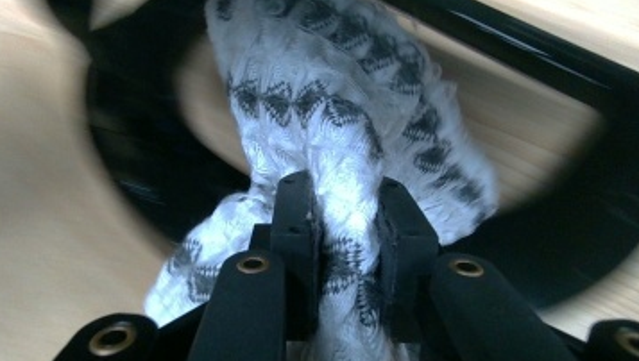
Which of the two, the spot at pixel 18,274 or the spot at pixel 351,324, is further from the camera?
The spot at pixel 18,274.
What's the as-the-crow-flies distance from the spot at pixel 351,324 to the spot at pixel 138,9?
224 mm.
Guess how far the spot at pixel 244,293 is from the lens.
63 mm.
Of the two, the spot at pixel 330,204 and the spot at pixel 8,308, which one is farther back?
The spot at pixel 8,308.
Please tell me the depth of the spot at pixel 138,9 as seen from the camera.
223 mm.
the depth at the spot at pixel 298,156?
103 mm.
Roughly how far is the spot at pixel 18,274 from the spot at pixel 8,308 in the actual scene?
11 mm.
